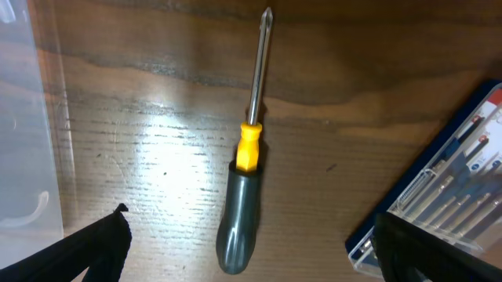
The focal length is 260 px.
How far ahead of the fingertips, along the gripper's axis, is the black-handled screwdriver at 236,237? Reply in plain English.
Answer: In the pointing direction, the distance still to close between the jaws and the black-handled screwdriver at 236,237 is 1.4 inches.
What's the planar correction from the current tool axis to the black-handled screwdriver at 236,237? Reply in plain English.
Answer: The sideways and vertical offset from the gripper's axis to the black-handled screwdriver at 236,237 is 0.3 inches to the left and 1.5 inches down.
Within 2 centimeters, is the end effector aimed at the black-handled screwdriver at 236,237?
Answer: No.
